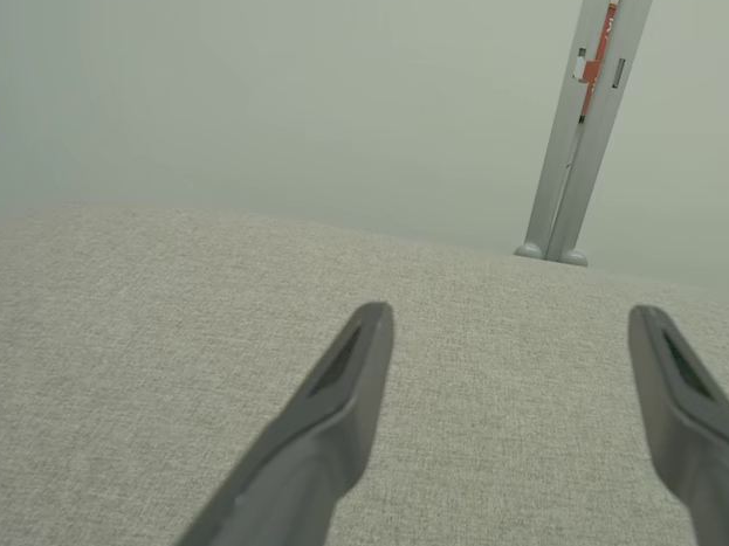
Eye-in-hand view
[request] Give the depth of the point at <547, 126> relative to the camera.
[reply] roughly 27.0 inches
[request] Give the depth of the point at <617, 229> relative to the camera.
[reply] roughly 29.0 inches
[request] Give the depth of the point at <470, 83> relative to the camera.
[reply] roughly 26.7 inches
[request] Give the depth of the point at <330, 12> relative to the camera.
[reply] roughly 26.3 inches
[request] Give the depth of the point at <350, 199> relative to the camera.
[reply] roughly 30.1 inches
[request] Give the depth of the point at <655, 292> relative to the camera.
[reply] roughly 16.1 inches
